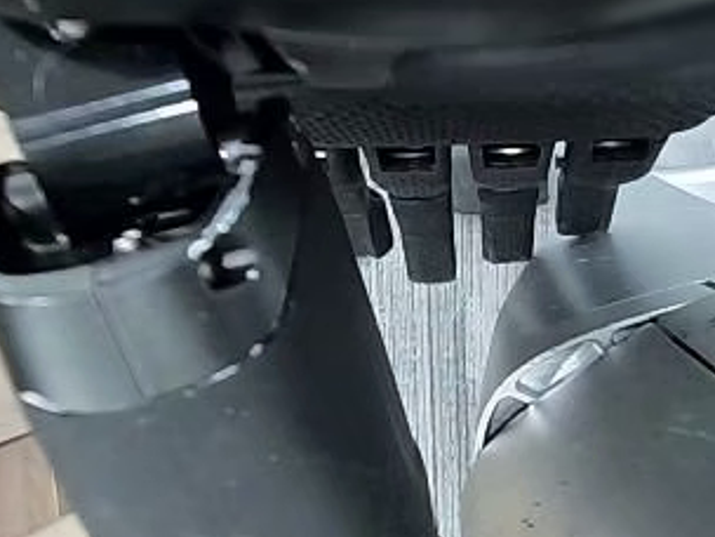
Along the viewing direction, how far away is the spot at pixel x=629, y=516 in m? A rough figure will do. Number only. 0.09
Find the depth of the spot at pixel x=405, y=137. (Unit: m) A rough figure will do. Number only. 0.08
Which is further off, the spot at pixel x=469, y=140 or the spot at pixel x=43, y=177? spot at pixel x=469, y=140
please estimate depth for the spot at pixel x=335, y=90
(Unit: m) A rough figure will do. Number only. 0.07
